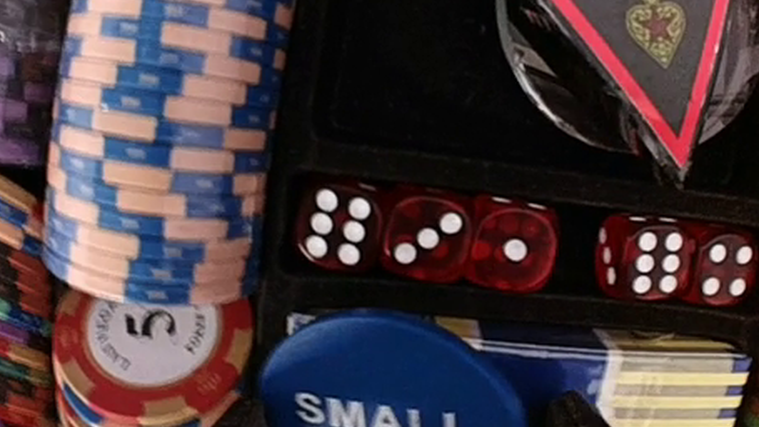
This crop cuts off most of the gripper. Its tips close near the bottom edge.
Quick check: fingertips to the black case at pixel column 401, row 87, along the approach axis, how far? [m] 0.045 meters
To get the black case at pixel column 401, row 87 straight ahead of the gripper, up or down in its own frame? up
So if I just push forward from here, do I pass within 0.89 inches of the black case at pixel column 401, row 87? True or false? false
